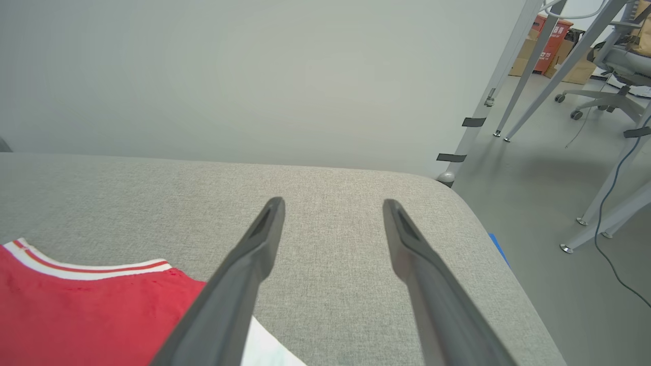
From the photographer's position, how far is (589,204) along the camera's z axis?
0.999 meters

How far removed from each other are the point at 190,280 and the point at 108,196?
17.5 centimetres

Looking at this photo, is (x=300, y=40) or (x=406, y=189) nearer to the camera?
(x=406, y=189)

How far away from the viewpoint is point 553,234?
86.1cm

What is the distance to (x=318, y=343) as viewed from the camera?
19.8 cm

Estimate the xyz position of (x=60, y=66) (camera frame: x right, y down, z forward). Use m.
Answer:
(-0.538, -0.237, 0.477)

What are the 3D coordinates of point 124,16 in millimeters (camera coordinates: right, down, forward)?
(-351, -291, 417)

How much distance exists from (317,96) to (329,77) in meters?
0.045

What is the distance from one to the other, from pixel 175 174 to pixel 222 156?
0.262 m

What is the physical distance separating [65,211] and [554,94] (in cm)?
301.1

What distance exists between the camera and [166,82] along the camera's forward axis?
1.615ft

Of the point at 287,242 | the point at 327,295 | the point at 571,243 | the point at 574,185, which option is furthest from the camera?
the point at 574,185

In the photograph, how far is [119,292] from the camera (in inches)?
8.03

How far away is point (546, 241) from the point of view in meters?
0.834

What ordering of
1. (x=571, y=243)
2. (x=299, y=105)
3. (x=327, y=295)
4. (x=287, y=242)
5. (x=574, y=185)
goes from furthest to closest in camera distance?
(x=574, y=185), (x=571, y=243), (x=299, y=105), (x=287, y=242), (x=327, y=295)

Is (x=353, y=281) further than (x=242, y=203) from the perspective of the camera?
No

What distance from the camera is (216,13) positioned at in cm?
41.1

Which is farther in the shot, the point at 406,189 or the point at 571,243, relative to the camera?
the point at 571,243

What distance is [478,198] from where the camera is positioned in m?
1.000

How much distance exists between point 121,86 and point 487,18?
0.698m

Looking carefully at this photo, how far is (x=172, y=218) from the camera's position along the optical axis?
27.8cm

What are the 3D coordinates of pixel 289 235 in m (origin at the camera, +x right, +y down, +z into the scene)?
(-0.039, 0.059, 0.275)

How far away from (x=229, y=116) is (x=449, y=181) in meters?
0.545
